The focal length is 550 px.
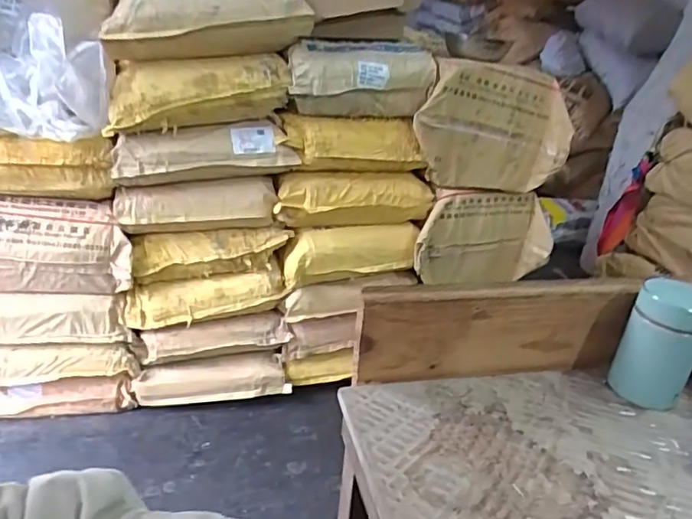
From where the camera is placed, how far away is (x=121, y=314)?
4.544 feet

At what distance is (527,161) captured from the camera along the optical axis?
57.15 inches

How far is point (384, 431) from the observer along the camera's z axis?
1.526 ft

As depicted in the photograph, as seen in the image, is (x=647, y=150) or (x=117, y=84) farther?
(x=647, y=150)

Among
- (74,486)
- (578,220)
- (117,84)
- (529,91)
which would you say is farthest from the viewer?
(578,220)

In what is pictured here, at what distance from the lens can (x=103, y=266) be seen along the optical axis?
1.320 metres

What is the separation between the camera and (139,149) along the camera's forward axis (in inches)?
47.56

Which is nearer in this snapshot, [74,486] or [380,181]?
[74,486]

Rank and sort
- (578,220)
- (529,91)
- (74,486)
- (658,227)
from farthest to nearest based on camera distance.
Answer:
(578,220), (658,227), (529,91), (74,486)

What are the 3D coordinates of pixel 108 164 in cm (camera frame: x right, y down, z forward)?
(-52.7, -21.2, 121.9)

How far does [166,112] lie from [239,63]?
0.659 ft

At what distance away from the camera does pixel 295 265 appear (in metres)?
1.443

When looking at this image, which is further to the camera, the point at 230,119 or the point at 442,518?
the point at 230,119

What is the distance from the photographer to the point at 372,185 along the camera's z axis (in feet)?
4.696

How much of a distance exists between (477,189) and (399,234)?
0.238 metres

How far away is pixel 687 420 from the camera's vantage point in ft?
1.702

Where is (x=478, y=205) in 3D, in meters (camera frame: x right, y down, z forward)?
(0.360, -0.146, 1.488)

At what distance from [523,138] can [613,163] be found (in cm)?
109.7

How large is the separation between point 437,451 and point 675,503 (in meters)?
0.185

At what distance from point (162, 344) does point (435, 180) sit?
0.831m

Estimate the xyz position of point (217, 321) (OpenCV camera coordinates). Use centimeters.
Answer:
(-33.8, 16.2, 143.9)

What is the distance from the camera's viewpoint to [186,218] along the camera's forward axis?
52.32 inches

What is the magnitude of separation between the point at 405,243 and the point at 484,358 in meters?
0.956
